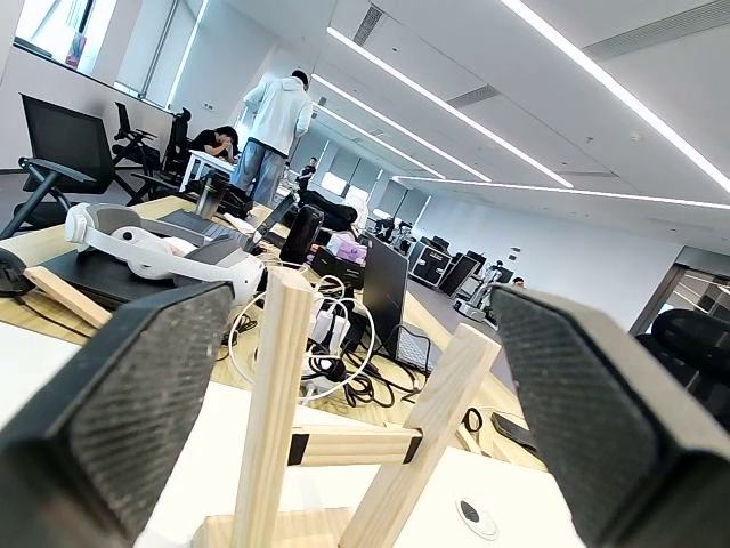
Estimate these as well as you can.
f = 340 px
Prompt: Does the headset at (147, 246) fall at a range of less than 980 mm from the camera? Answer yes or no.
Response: yes

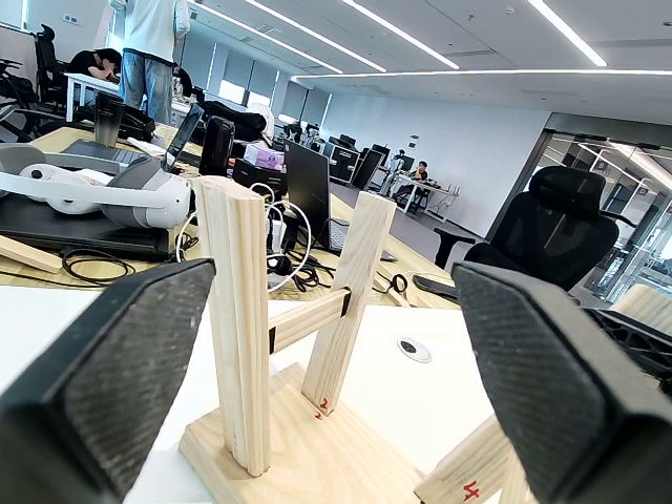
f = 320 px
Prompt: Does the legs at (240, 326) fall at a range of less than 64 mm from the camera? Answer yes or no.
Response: no

